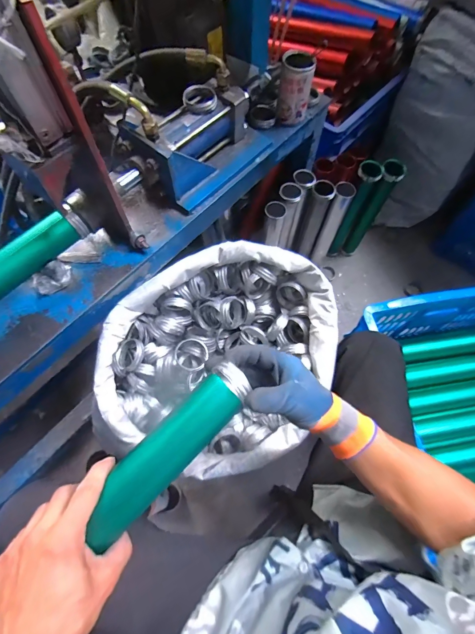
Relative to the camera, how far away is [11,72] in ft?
0.930

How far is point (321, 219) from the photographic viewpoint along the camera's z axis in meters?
0.902

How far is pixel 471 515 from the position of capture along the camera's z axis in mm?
326

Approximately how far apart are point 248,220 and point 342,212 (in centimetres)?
32.5

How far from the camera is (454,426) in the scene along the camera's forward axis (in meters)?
0.825

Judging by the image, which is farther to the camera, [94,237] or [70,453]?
[70,453]

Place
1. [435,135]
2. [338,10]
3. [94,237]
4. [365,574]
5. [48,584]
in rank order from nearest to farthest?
1. [48,584]
2. [365,574]
3. [94,237]
4. [338,10]
5. [435,135]

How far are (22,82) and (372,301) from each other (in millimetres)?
1034

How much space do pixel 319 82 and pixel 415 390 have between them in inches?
34.02

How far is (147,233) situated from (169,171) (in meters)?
0.109

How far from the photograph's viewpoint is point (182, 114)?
55.1 centimetres

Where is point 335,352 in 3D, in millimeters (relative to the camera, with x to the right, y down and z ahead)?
(163, 60, 524)

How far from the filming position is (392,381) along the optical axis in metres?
0.503

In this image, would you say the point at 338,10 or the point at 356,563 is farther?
the point at 338,10

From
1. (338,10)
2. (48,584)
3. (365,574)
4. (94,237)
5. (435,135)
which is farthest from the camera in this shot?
(435,135)

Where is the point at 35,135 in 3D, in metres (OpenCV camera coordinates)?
(-0.214, -0.192, 0.333)

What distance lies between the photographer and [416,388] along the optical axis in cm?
86.7

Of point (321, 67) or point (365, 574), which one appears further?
point (321, 67)

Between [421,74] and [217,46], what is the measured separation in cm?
61.8

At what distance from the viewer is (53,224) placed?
45.5 cm

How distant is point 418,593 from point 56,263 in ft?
1.925

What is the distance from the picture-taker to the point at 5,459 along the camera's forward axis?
2.787ft

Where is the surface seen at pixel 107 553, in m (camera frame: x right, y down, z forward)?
(-0.116, 0.210, 0.280)
